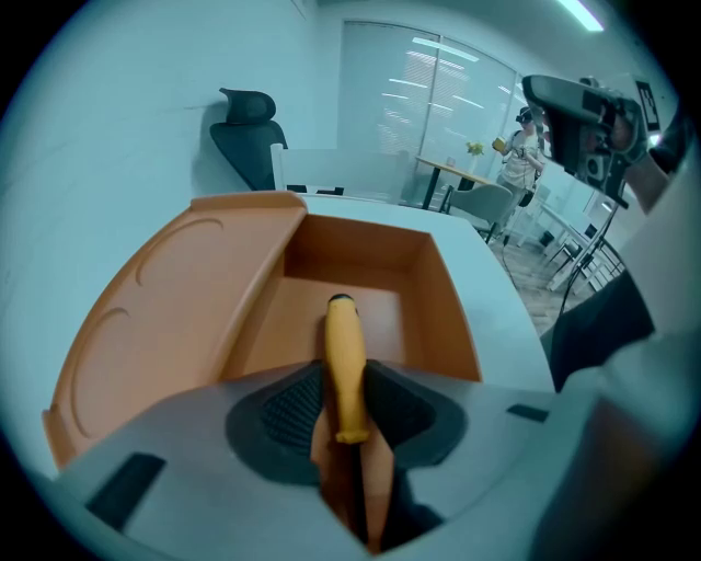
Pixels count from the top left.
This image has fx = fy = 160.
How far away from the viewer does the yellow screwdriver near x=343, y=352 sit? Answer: In camera coordinates, the yellow screwdriver near x=343, y=352 has a depth of 3.9 inches.
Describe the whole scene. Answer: A gripper holds a tool with a yellow handle in front of an open orange container on a white table. Behind it is a bright room with a dark high-backed chair by the wall, glass panels with blinds, and a small table with a plant on it. A person stands in the background on the right, near more chairs and tables.
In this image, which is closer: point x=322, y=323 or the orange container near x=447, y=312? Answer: Of the orange container near x=447, y=312 and point x=322, y=323, the one nearer the lens is the orange container near x=447, y=312.
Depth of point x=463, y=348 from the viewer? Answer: Seen from the camera, point x=463, y=348 lies at a depth of 3.0 inches.
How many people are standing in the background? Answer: One person.
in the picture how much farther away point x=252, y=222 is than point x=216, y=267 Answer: From the camera, point x=252, y=222 is more distant than point x=216, y=267 by 1.2 inches.
